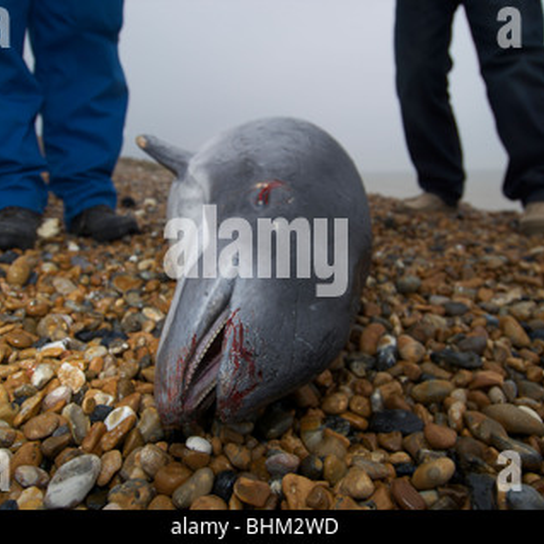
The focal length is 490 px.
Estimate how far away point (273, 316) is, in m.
0.501
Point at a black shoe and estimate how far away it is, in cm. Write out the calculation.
Position in the image: (103, 224)
Opposite edges: (72, 222), (137, 225)
Size in pixels = √((137 − 72)² + (225 − 222)²) = 65 px
Real size ≈ 15.0 cm
Depth = focal length × real size ÷ size in pixels = 490 × 15.0 ÷ 65 = 113.1 cm
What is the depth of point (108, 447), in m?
0.535
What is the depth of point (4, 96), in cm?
102.8
